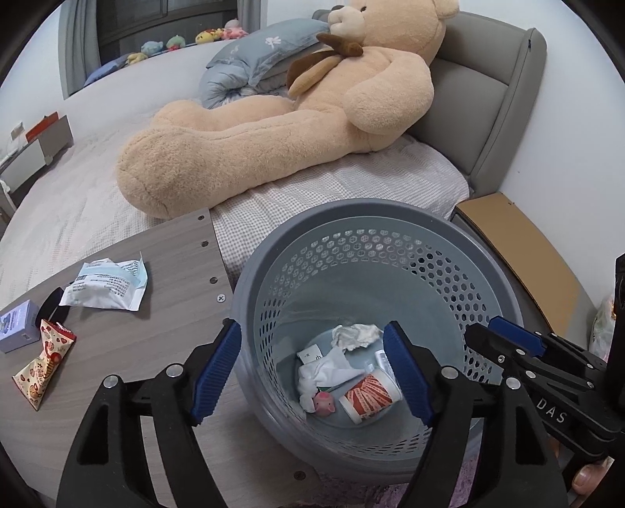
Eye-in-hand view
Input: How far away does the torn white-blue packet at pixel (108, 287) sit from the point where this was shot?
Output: 15.8 centimetres
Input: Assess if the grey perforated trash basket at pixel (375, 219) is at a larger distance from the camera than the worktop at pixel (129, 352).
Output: yes
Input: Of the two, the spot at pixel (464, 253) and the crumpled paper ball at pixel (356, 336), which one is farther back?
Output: the crumpled paper ball at pixel (356, 336)
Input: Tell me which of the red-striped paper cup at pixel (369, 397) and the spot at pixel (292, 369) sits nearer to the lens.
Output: the red-striped paper cup at pixel (369, 397)
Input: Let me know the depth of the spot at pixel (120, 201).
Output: 44.5 centimetres
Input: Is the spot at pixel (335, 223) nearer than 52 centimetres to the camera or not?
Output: yes
